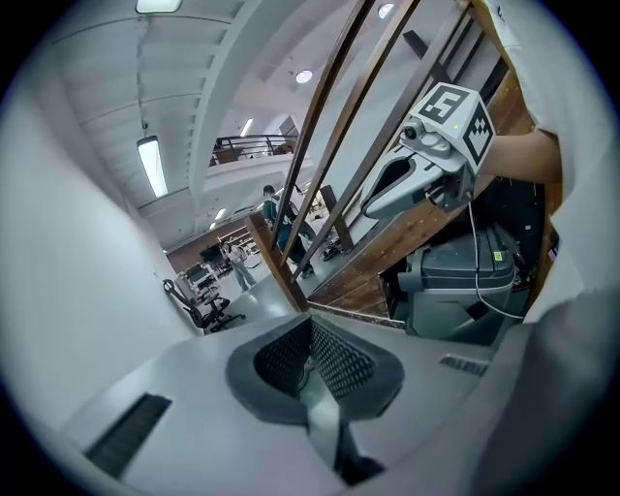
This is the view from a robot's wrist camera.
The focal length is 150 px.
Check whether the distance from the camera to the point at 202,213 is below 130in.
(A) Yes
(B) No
(B)

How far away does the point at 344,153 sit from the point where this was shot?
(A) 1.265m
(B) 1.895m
(B)

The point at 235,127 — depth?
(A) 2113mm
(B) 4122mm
(B)

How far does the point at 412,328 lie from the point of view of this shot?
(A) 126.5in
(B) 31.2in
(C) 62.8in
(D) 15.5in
(B)

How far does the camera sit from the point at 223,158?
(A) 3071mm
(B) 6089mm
(A)

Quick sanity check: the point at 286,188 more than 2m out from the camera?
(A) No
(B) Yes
(A)

